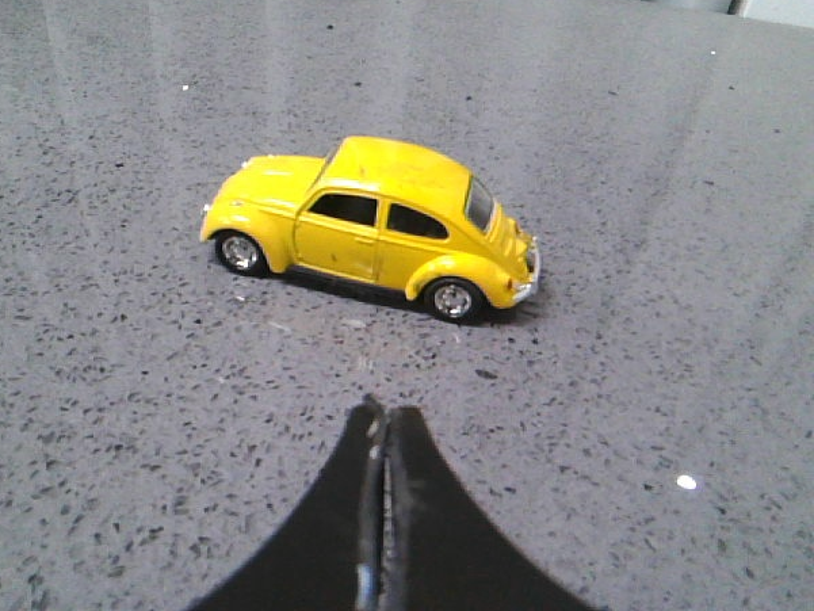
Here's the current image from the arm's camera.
### Tell me the along-axis distance from the gripper's tips to the yellow beetle. No need to be exact. Reply in plain English.
Roughly 0.09 metres.

### how far left right up down to get on the yellow beetle
No need to be exact. Reply in plain English.
Correction is 0.00 metres to the right and 0.02 metres up.

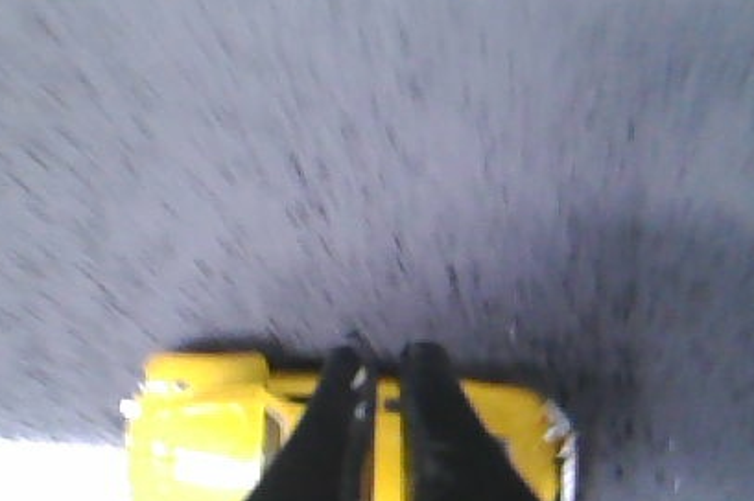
### Tell me the along-axis distance from the gripper's tips to the yellow beetle. No need to be exact. Reply in plain English.
Roughly 0.08 metres.

### how far left right up down to get on the yellow beetle
No need to be exact. Reply in plain English.
Correction is 0.04 metres to the left and 0.06 metres down.

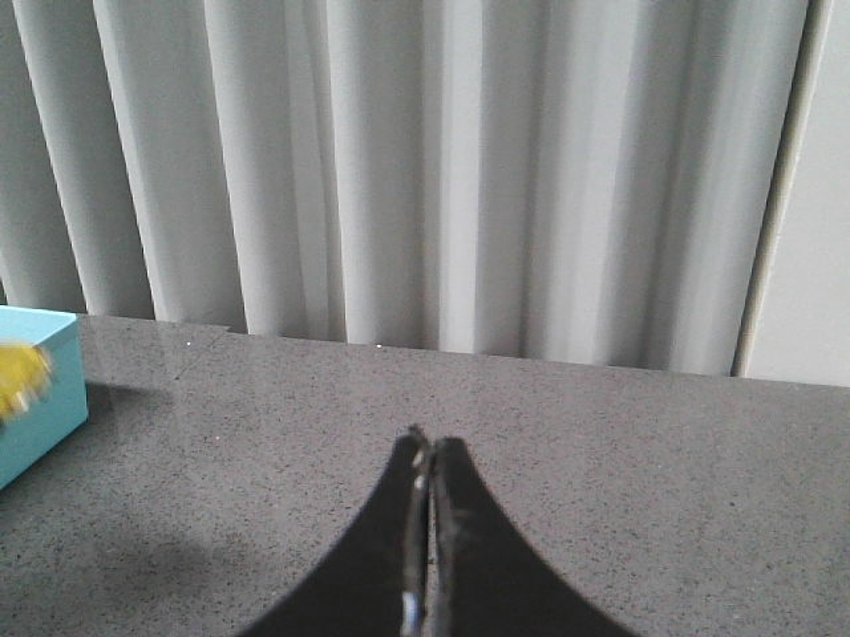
### Tell me the along-axis distance from the gripper's tips to the yellow beetle. No need to be exact. Reply in plain English.
Roughly 0.21 metres.

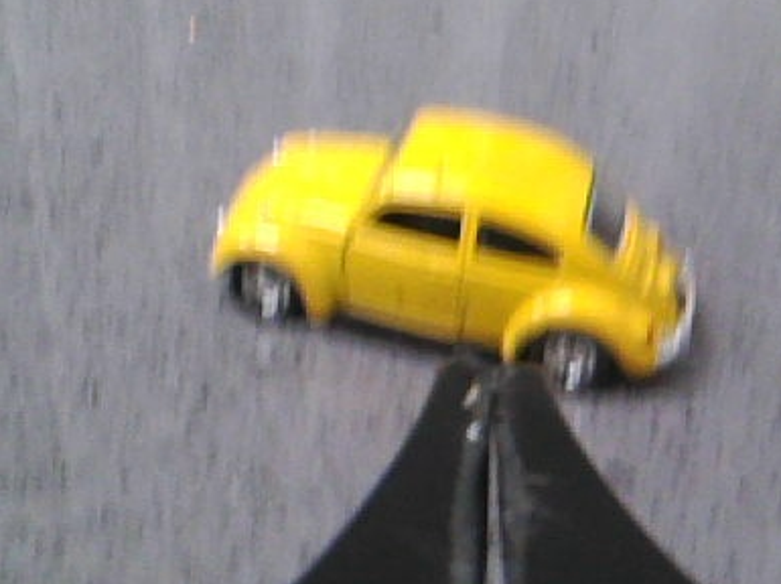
### Tell me the along-axis distance from the gripper's tips to the yellow beetle. No need to be exact. Reply in plain English.
Roughly 0.09 metres.

